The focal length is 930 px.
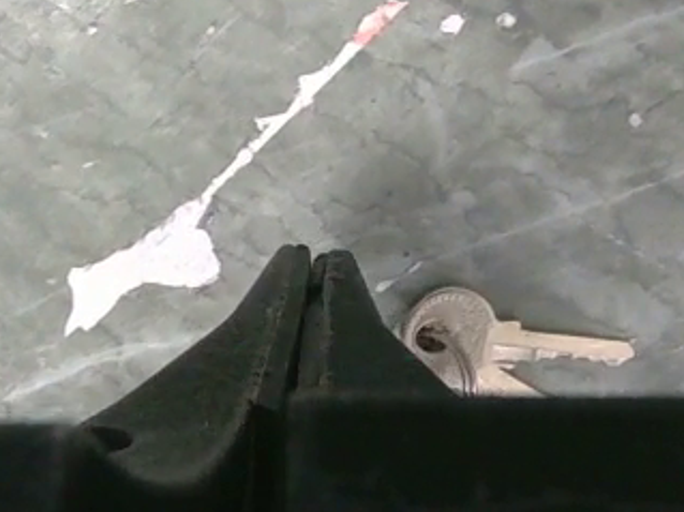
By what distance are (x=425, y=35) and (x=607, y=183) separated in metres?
0.04

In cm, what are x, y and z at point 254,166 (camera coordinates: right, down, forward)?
(-1.5, -1.6, 16.3)

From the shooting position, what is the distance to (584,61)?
153 mm

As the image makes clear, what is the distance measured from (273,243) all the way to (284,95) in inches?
1.12

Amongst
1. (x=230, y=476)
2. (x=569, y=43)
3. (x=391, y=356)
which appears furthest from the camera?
(x=569, y=43)

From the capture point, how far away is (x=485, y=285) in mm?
174

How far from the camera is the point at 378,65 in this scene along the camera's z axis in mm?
154

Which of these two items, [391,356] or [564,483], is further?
[391,356]

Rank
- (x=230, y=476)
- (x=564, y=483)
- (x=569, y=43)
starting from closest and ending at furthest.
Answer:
(x=564, y=483), (x=230, y=476), (x=569, y=43)

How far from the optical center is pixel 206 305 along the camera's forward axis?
0.579ft

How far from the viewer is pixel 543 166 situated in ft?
0.53

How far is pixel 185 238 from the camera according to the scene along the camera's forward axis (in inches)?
6.69

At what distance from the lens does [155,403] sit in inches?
3.43

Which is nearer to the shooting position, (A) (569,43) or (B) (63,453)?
(B) (63,453)

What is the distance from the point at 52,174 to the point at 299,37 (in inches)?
1.99

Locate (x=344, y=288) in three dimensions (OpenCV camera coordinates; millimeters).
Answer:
(0, 4, 124)

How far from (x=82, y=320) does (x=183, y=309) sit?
0.02m

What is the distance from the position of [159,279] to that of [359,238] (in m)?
0.04

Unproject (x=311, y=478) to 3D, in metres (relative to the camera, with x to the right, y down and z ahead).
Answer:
(-0.001, 0.008, 0.035)

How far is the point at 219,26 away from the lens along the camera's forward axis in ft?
0.49

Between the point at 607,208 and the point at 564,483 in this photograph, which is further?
the point at 607,208

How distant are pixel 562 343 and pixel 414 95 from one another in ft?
0.19

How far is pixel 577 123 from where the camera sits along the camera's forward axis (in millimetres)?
158
